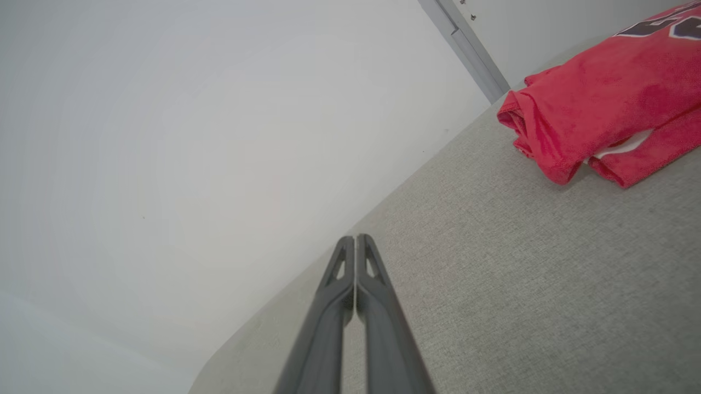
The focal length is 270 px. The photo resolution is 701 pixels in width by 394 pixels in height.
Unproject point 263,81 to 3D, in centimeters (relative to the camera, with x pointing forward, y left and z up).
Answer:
(54.5, 17.4, 23.1)

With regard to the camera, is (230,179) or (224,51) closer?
(224,51)

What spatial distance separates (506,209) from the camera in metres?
0.249

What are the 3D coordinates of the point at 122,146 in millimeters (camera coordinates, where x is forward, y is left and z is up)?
(585, 498, 109)

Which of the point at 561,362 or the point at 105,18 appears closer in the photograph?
the point at 561,362

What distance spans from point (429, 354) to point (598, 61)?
291mm

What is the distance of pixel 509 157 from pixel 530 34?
0.432m

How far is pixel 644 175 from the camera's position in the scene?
176mm

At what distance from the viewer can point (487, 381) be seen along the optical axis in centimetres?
17.5

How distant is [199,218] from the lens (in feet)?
2.181

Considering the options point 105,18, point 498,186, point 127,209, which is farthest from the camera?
point 127,209

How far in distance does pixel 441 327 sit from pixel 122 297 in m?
0.888

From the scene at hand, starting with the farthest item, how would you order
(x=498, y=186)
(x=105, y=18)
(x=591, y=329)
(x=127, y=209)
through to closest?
(x=127, y=209)
(x=105, y=18)
(x=498, y=186)
(x=591, y=329)

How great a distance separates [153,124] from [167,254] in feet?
1.115

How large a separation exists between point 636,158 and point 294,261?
2.237ft

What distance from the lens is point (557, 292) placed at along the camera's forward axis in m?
0.176

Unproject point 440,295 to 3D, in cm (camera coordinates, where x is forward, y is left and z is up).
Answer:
(23.9, -8.0, -8.7)

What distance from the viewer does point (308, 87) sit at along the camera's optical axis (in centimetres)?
55.4

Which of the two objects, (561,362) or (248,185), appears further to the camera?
(248,185)

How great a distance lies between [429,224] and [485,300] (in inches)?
4.71

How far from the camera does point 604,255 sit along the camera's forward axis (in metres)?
0.168

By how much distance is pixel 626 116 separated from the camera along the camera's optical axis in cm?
18.1

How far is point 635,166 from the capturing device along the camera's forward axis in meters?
0.179
